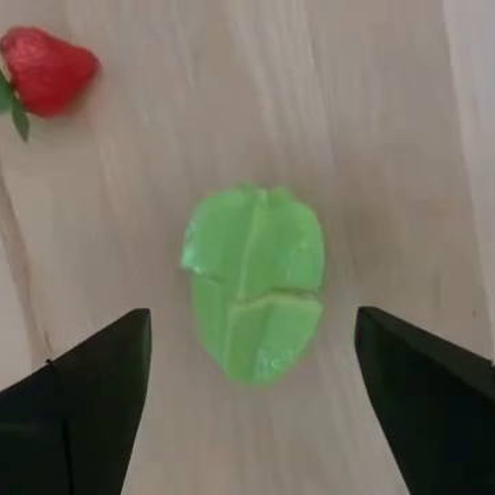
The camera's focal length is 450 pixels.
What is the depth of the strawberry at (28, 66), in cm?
16.7
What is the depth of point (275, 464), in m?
0.20
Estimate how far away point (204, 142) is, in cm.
18.0
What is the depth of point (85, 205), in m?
0.19
